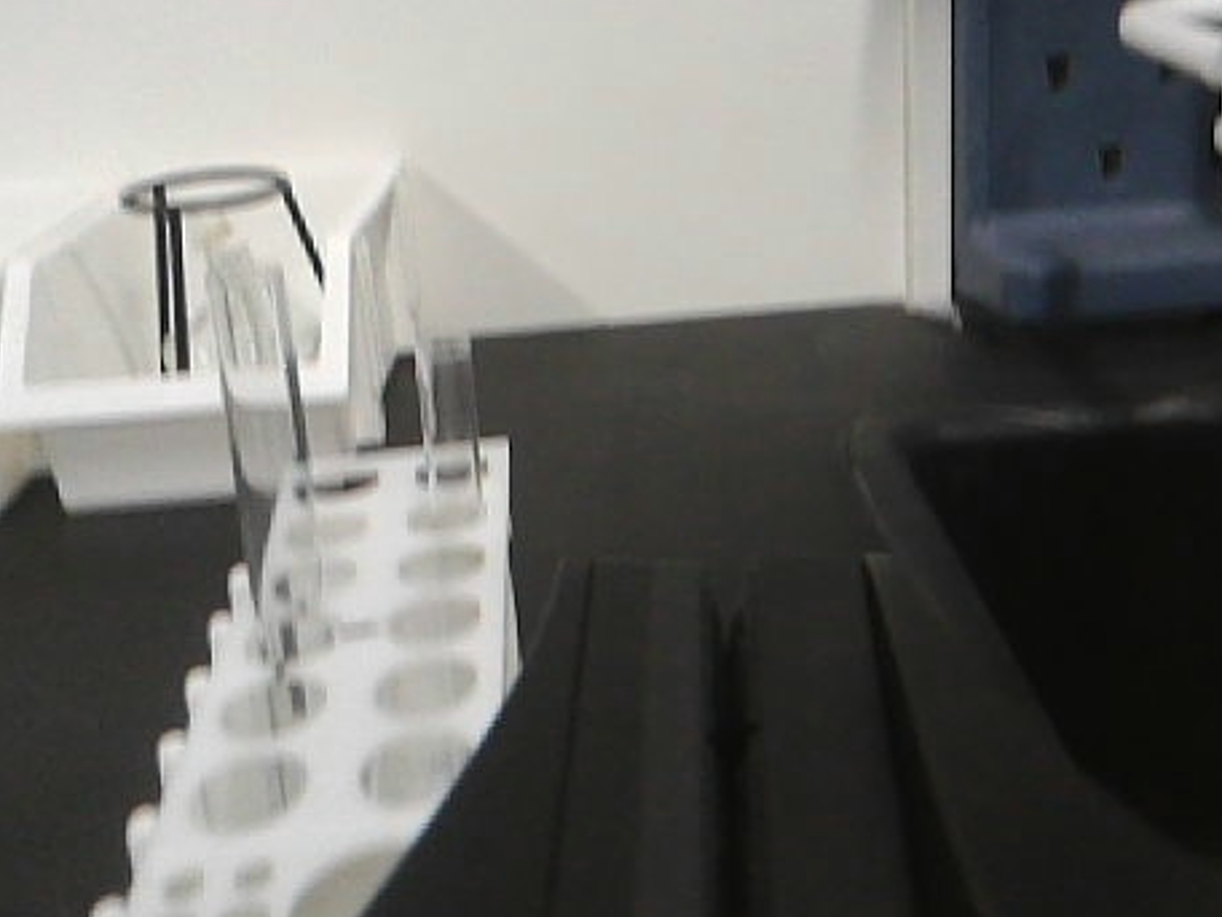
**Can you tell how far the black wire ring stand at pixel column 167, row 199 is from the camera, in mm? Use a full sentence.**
Relative to the camera, the black wire ring stand at pixel column 167, row 199 sits at a depth of 702 millimetres.

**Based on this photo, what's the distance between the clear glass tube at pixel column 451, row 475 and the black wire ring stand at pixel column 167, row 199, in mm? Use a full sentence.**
Going straight from the clear glass tube at pixel column 451, row 475 to the black wire ring stand at pixel column 167, row 199 covers 385 millimetres.

